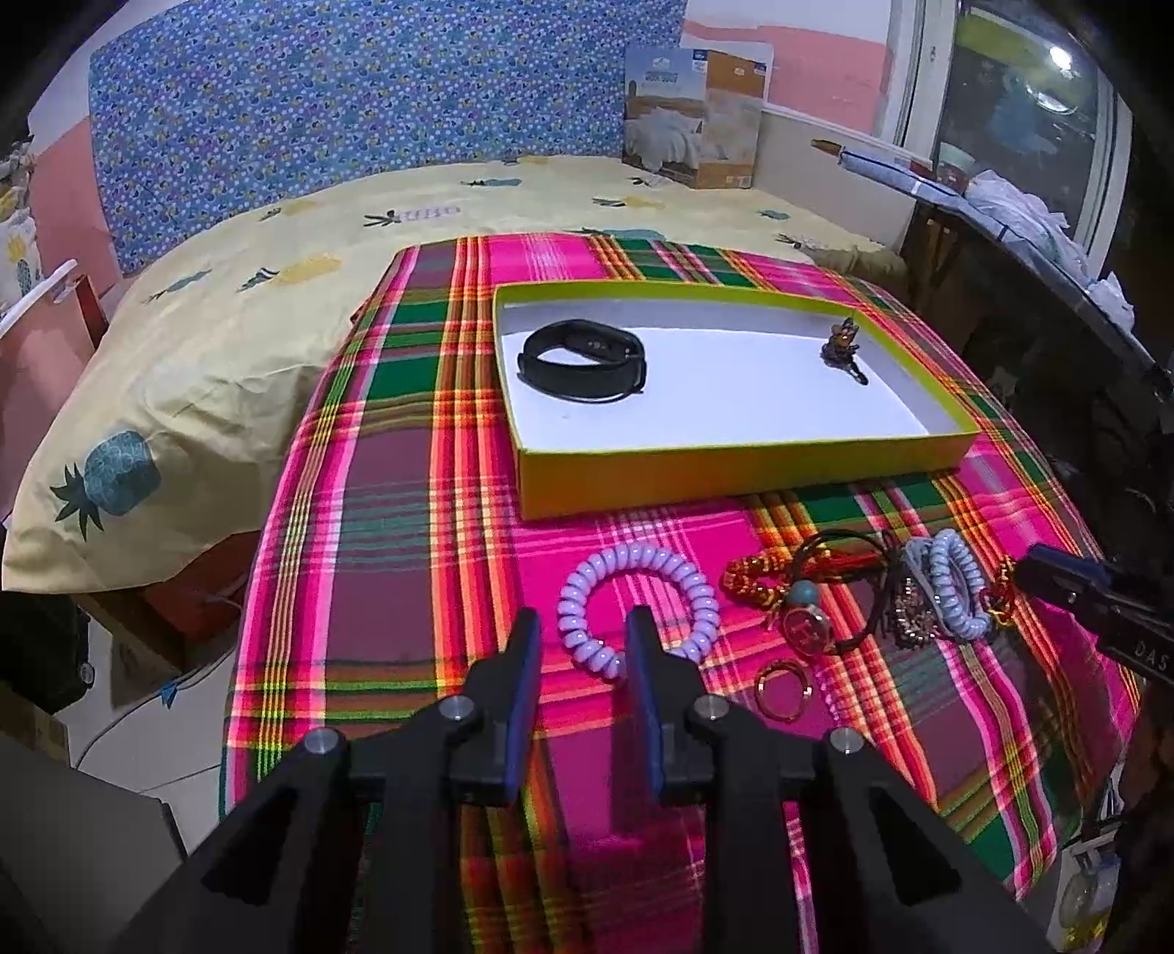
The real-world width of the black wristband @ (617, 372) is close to 0.063 m.
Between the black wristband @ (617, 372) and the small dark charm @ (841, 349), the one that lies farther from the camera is the small dark charm.
